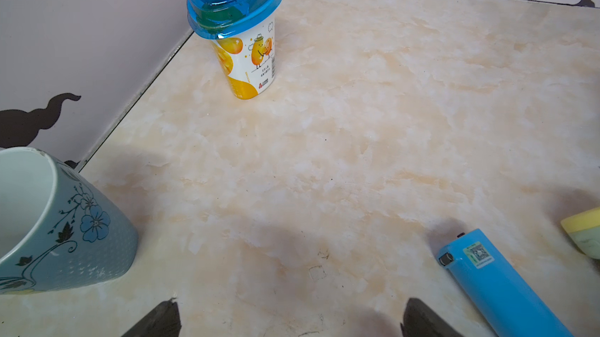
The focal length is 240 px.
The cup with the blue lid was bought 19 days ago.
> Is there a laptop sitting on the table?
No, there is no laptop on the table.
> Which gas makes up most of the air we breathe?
Nitrogen
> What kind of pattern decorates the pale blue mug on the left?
Floral
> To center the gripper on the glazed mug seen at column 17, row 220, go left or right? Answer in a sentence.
For the glazed mug seen at column 17, row 220, it's left.
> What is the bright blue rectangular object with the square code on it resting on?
A marbled, cream-coloured surface
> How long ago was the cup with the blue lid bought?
19 days ago
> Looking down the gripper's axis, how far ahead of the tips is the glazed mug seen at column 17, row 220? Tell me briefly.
Close to 8.5 cm.
